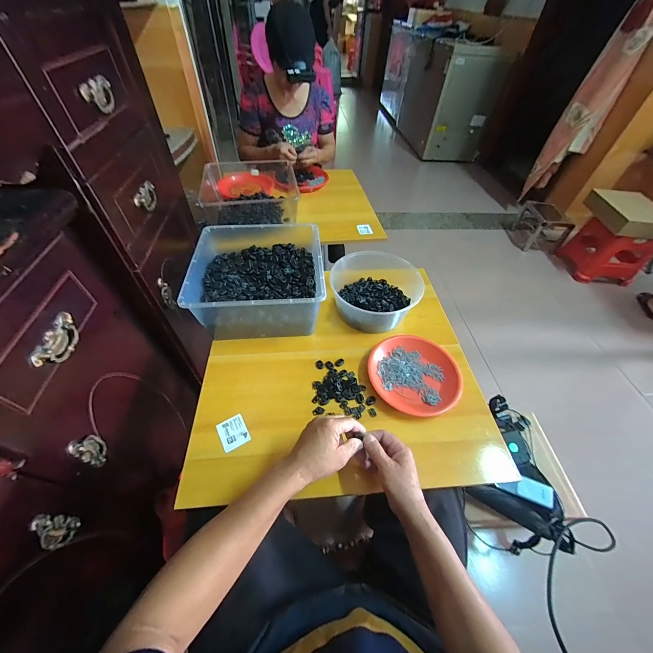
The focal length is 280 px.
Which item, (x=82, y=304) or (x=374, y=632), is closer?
(x=374, y=632)

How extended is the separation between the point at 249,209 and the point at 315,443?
2.960 ft

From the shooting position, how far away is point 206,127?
157.1 cm

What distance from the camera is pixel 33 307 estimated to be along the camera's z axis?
37.6cm

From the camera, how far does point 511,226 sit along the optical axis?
2.07m

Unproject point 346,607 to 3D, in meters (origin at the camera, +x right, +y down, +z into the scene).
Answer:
(0.029, 0.399, 0.399)

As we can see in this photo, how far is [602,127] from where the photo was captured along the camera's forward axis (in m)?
1.59

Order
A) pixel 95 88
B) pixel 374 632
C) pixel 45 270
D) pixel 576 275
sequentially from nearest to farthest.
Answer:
pixel 374 632 < pixel 45 270 < pixel 95 88 < pixel 576 275

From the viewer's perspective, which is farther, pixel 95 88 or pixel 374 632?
pixel 95 88

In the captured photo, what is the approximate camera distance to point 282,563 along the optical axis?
471 millimetres

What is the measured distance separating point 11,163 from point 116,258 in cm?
22.0

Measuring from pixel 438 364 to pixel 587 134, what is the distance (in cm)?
208.7

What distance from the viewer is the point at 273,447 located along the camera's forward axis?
1.678 ft

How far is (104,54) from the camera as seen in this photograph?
48.5 cm

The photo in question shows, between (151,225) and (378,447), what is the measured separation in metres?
0.67

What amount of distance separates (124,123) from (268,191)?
2.305ft

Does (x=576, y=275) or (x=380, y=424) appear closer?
(x=380, y=424)

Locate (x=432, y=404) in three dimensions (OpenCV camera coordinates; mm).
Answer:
(219, 162, 582)

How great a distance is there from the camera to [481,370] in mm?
1404

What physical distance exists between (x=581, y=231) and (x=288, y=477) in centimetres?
244.9

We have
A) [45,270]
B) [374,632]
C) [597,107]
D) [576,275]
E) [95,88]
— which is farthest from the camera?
[576,275]

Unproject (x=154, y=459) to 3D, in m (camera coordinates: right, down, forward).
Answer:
(-0.425, 0.328, 0.693)

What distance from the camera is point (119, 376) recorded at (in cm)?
56.7
